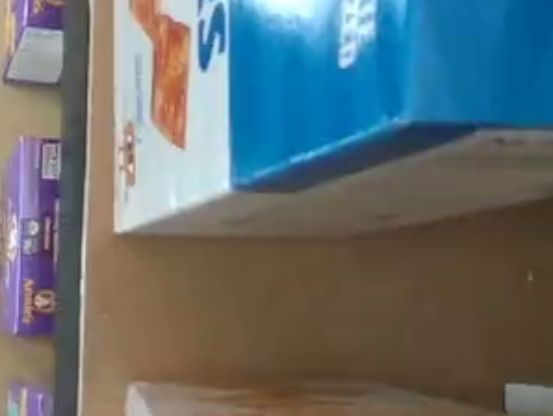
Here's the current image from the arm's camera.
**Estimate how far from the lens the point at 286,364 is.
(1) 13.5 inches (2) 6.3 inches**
1

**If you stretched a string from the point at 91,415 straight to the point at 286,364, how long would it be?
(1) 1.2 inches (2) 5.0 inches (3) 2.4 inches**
3

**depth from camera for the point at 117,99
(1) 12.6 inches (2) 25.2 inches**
1

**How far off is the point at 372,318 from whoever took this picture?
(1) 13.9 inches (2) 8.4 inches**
1

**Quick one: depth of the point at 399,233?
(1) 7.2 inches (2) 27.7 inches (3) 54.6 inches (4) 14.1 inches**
4

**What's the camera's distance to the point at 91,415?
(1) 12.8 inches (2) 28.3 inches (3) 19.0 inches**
1

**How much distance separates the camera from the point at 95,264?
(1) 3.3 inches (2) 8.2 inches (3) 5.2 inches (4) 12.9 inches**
4

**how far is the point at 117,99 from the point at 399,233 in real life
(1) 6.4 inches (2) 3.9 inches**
2

